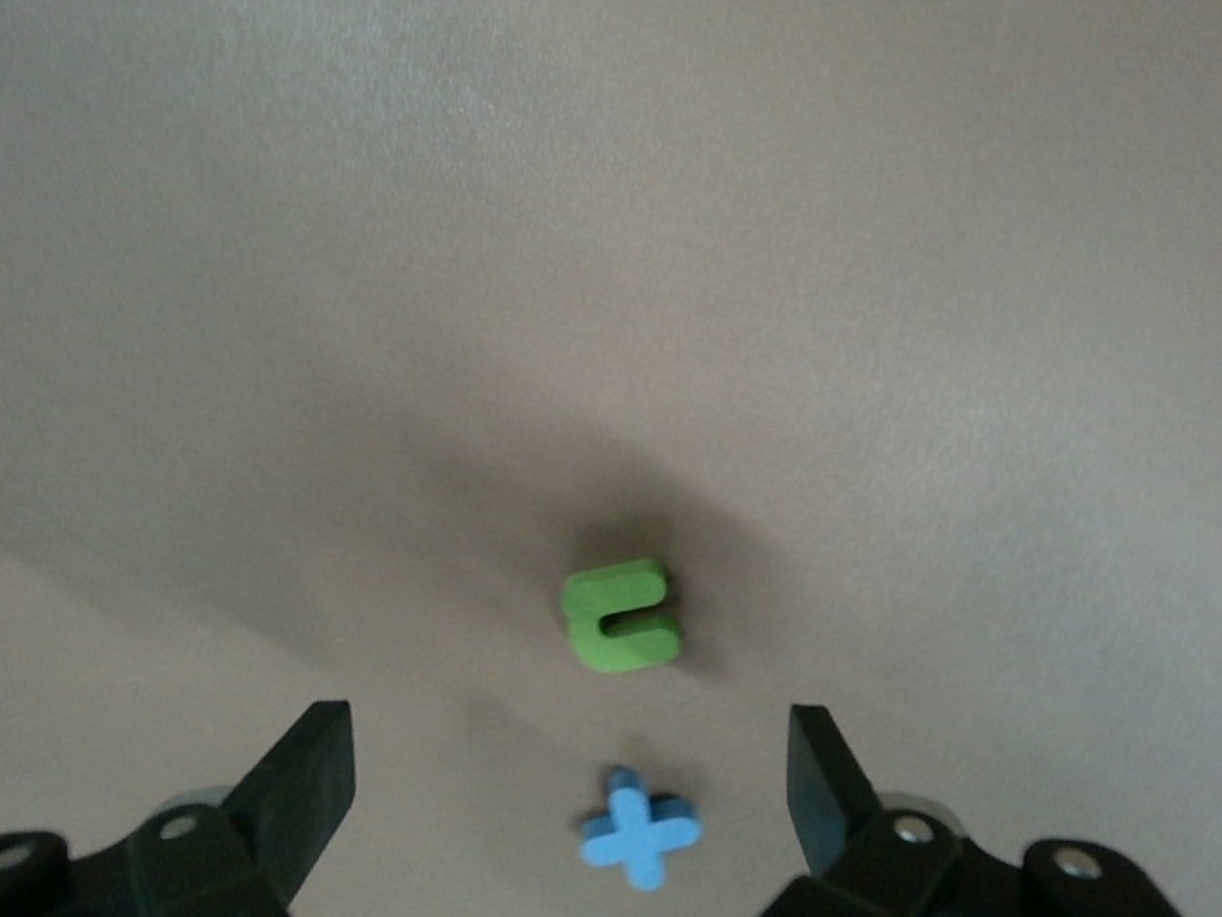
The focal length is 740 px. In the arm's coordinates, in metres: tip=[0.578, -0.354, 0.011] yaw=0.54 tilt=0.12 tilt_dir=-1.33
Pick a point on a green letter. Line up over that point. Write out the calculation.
Green letter: pixel (590, 627)
Spot straight below the gripper: (577, 705)
Error right in the picture: about 0.005 m
Error up in the picture: about 0.024 m
Picture right, in the arm's axes = (cos(yaw), sin(yaw)) = (cos(0.54), sin(0.54)) = (0.858, 0.514)
Picture up, in the arm's axes = (-sin(yaw), cos(yaw)) = (-0.514, 0.858)
Move = error right * picture right + error up * picture up = 0.005 * (0.858, 0.514) + 0.024 * (-0.514, 0.858) = (-0.008, 0.023) m
New position = tip + move = (0.578, -0.354) + (-0.008, 0.023) = (0.570, -0.331) m
Distance to move = sqrt((-0.008)^2 + 0.023^2) = 0.024 m
Lined up already (within 0.02 m)? 0.024 >= 0.02, so no
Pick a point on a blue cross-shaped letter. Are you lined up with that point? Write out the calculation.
Blue cross-shaped letter: pixel (640, 831)
Spot straight below the gripper: (577, 705)
Error right in the picture: about 0.015 m
Error up in the picture: about -0.031 m
Picture right, in the arm's axes = (cos(yaw), sin(yaw)) = (cos(0.54), sin(0.54)) = (0.858, 0.514)
Picture up, in the arm's axes = (-sin(yaw), cos(yaw)) = (-0.514, 0.858)
Move = error right * picture right + error up * picture up = 0.015 * (0.858, 0.514) + (-0.031) * (-0.514, 0.858) = (0.029, -0.019) m
New position = tip + move = (0.578, -0.354) + (0.029, -0.019) = (0.607, -0.373) m
Distance to move = sqrt(0.029^2 + (-0.019)^2) = 0.035 m
Lined up (within 0.02 m)? 0.035 >= 0.02, so no
